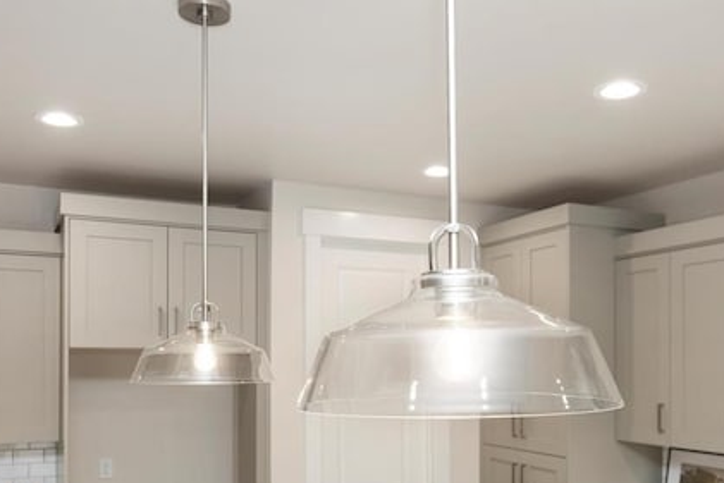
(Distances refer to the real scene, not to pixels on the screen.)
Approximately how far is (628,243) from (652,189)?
399 mm

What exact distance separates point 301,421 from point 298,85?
1.87 metres

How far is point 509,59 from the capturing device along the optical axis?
7.54 feet

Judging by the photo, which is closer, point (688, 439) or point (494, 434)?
point (688, 439)

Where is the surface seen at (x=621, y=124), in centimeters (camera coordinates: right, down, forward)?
(97, -43, 295)

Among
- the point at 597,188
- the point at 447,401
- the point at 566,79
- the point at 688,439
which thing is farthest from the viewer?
the point at 597,188

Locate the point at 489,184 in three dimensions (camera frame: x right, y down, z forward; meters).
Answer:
(0.64, -0.29, 4.01)

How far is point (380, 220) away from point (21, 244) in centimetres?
172

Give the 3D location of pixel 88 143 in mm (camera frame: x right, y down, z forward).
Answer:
(-1100, -393, 3260)

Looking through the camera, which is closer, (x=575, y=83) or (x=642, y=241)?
(x=575, y=83)

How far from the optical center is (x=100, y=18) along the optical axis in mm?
2050

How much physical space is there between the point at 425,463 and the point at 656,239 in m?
1.66

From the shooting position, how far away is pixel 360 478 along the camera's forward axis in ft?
13.1

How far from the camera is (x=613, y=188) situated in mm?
4041

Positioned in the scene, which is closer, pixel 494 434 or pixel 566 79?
pixel 566 79

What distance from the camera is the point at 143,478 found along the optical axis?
405cm

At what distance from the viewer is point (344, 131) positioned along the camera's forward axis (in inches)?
121

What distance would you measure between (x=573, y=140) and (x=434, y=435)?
1839 millimetres

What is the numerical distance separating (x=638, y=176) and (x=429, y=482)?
1.91 metres

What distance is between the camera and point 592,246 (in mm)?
3849

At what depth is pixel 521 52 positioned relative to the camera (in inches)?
88.4

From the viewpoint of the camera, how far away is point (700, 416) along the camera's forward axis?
3.36m

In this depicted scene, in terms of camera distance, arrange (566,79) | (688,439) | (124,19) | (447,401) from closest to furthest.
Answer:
(447,401) < (124,19) < (566,79) < (688,439)
